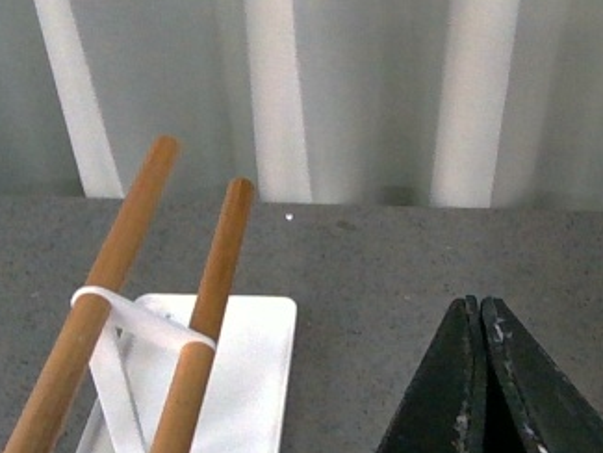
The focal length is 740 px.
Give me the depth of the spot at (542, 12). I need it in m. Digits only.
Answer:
0.489
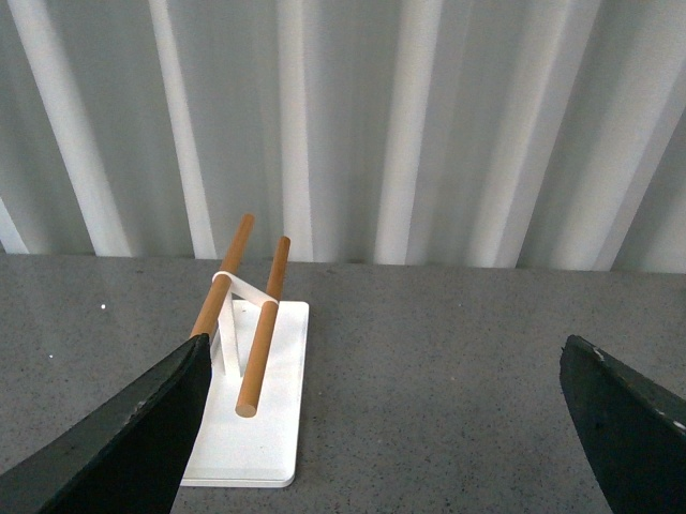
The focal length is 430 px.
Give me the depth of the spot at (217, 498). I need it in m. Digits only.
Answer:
0.353
